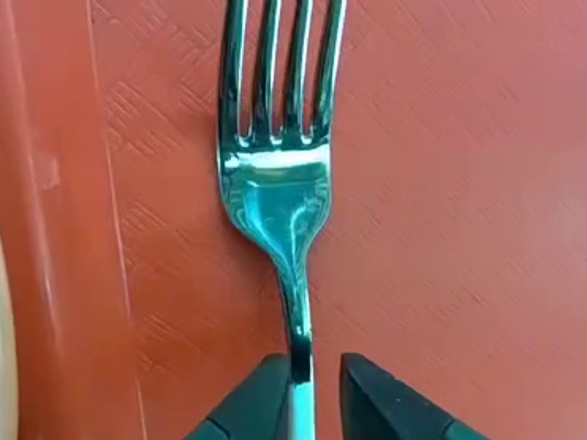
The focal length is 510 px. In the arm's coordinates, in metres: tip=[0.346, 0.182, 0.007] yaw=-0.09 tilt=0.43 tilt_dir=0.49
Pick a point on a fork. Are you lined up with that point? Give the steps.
Fork: pixel (280, 190)
Spot straight below the gripper: (303, 369)
Offset right in the image ≈ -0.006 m
Offset up in the image ≈ 0.041 m
Image right, in the arm's axes = (cos(yaw), sin(yaw)) = (cos(-0.09), sin(-0.09)) = (0.996, -0.090)
Image up, in the arm's axes = (-sin(yaw), cos(yaw)) = (0.090, 0.996)
Move = offset right · image right + offset up · image up = -0.006 · (0.996, -0.090) + 0.041 · (0.090, 0.996) = (-0.002, 0.041) m
Goal = tip + move = (0.346, 0.182) + (-0.002, 0.041) = (0.344, 0.223) m
Length of the move = √((-0.002)² + 0.041²) = 0.041 m
Lined up (within 0.02 m)? 0.041 ≥ 0.02, so no
